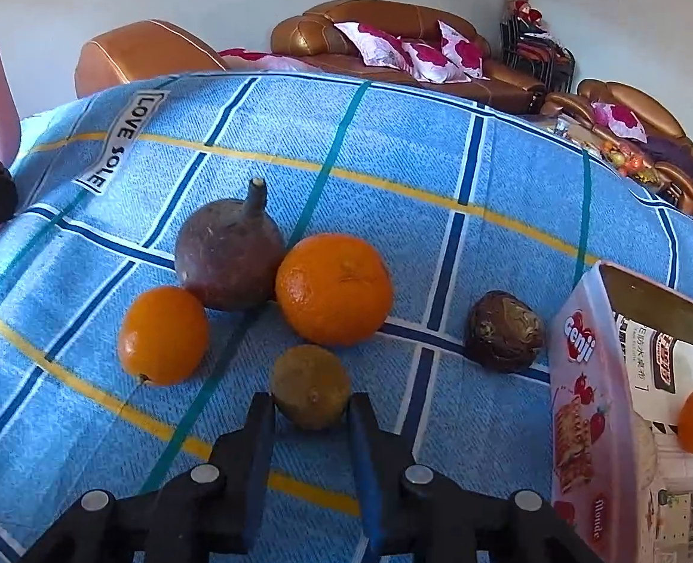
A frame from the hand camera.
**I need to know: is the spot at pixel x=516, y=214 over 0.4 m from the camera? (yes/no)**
No.

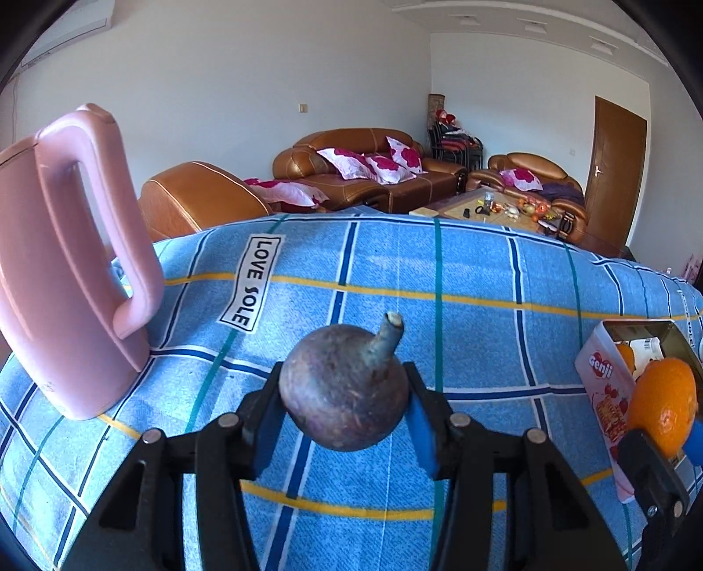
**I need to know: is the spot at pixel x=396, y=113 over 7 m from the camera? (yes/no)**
No.

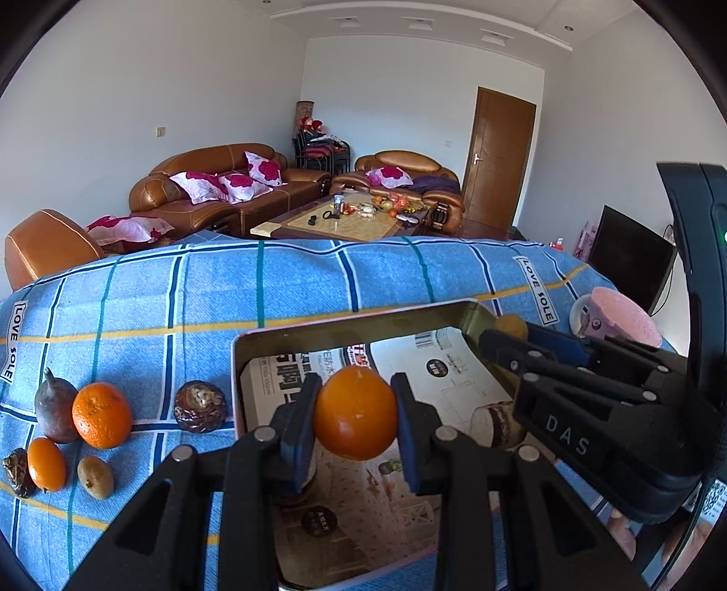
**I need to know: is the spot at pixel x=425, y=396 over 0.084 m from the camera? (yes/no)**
Yes.

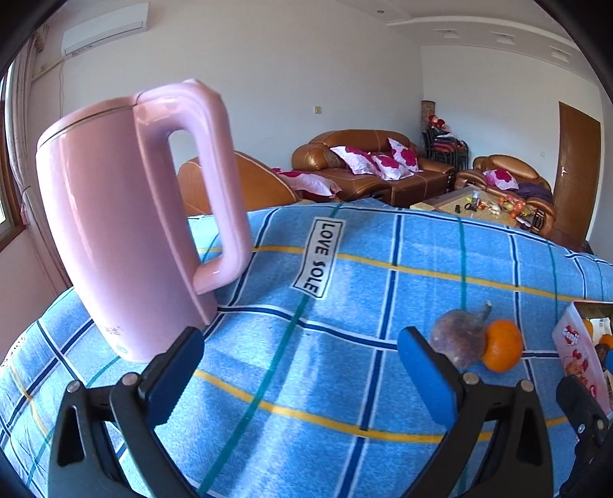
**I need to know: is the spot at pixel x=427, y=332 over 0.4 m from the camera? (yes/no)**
No.

